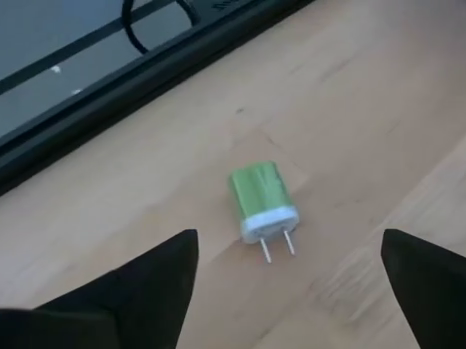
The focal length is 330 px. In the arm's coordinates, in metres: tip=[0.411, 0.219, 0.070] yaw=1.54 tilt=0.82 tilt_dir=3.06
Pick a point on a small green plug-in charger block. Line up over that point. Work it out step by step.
Small green plug-in charger block: pixel (268, 210)
Where the gripper would land: (271, 280)
Error right in the image ≈ -0.004 m
Error up in the image ≈ 0.028 m
Image right, in the arm's axes = (cos(yaw), sin(yaw)) = (cos(1.54), sin(1.54)) = (0.031, 1.000)
Image up, in the arm's axes = (-sin(yaw), cos(yaw)) = (-1.000, 0.031)
Move = error right · image right + error up · image up = -0.004 · (0.031, 1.000) + 0.028 · (-1.000, 0.031) = (-0.028, -0.003) m
New position = tip + move = (0.411, 0.219) + (-0.028, -0.003) = (0.383, 0.216) m
Distance to move = √((-0.028)² + (-0.003)²) = 0.028 m
Lined up before moving (within 0.02 m)? 0.028 ≥ 0.02, so no
